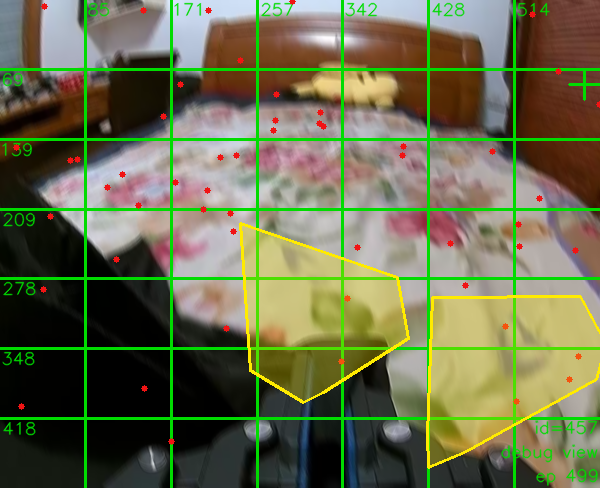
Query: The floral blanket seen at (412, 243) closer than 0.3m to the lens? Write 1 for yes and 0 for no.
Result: 0
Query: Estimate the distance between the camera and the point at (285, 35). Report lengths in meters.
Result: 1.494
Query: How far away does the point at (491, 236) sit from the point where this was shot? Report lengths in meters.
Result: 0.452
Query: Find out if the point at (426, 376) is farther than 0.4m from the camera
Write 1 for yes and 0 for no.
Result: 0
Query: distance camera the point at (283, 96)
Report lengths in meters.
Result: 1.385
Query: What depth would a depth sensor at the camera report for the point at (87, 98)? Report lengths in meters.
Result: 1.346
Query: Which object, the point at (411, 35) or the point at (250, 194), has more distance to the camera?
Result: point at (411, 35)
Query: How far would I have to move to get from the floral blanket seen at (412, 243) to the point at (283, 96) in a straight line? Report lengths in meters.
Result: 1.161
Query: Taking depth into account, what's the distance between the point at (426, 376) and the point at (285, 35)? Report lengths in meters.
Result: 1.698
